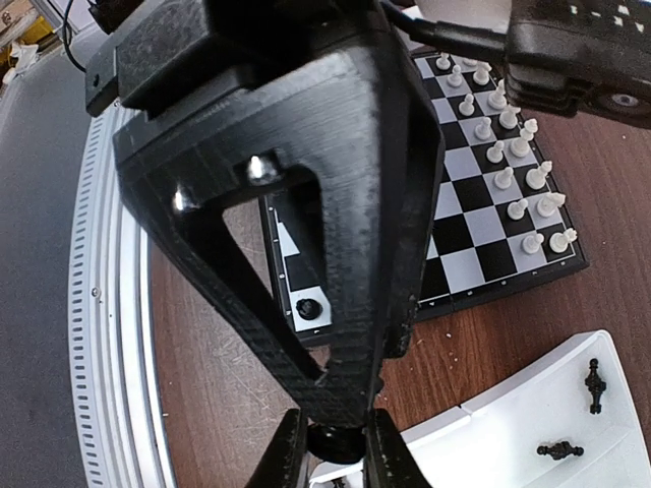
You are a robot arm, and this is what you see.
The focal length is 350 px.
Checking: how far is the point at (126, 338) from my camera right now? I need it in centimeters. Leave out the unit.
30.4
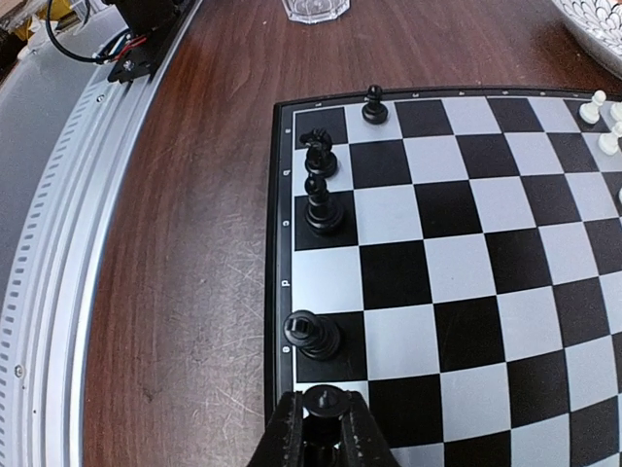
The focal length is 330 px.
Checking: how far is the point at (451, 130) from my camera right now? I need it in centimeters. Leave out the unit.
17.7
